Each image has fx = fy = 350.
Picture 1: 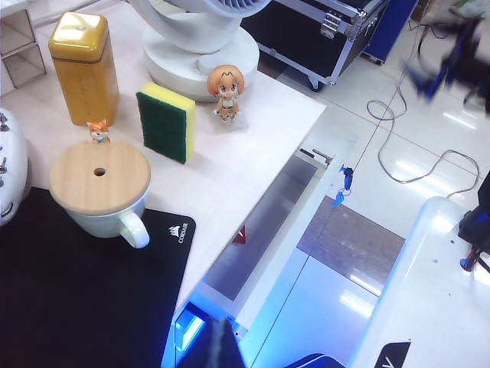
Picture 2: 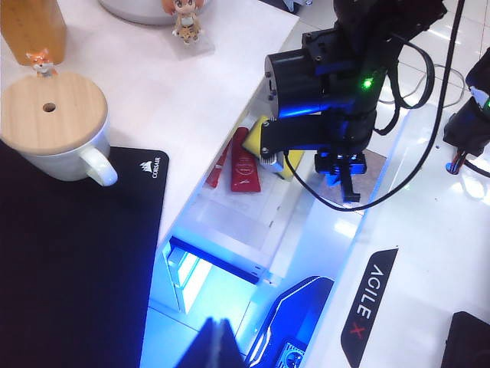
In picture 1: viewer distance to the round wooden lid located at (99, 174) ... 39.8 cm
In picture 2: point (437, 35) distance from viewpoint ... 178.9 cm
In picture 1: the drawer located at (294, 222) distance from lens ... 52.7 cm
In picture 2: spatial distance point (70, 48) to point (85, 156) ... 25.4 cm
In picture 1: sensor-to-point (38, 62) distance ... 56.7 cm
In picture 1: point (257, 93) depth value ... 65.1 cm
